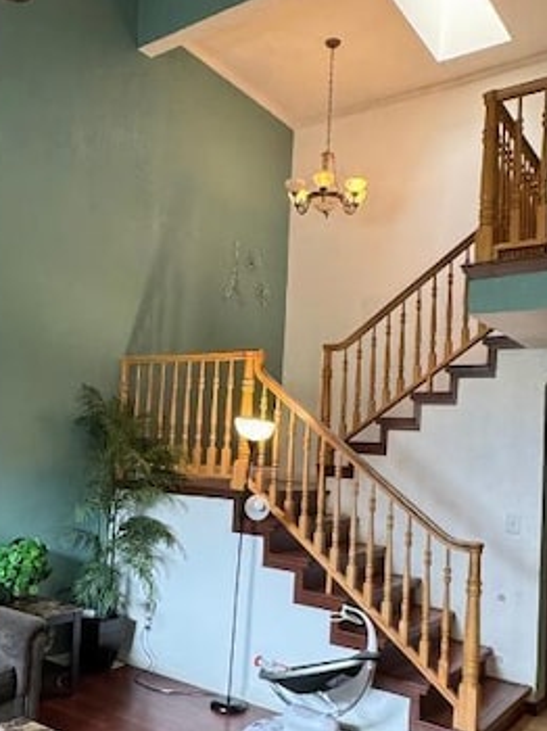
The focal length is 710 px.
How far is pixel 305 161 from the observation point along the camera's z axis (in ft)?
25.3

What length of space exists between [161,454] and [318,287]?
3187mm

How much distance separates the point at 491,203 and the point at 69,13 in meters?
3.18

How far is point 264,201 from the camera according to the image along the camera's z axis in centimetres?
722

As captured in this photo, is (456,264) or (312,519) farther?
(456,264)

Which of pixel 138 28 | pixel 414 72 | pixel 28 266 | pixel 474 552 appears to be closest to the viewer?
pixel 474 552

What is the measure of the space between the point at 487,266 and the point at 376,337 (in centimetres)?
237

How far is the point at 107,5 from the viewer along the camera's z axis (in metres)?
5.31

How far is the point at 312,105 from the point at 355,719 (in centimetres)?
568

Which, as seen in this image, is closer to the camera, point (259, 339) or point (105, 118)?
point (105, 118)

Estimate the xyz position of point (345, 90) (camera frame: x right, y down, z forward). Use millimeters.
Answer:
(594, -2516, 7049)

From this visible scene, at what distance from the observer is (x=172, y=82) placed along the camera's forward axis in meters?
6.01

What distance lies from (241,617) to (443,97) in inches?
195

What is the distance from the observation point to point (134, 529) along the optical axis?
4.69 meters

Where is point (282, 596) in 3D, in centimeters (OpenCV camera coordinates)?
(3, 142, 427)

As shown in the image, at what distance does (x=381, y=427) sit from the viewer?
547 centimetres

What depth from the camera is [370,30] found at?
20.1 ft

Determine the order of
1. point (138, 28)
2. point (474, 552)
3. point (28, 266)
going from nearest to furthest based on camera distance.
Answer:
point (474, 552) < point (28, 266) < point (138, 28)

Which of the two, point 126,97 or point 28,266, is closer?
point 28,266

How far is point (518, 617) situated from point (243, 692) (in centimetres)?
177

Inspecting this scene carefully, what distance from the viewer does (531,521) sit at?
4644 mm

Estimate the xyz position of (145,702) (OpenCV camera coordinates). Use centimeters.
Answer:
(-79, 205, 407)

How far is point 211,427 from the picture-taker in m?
4.97
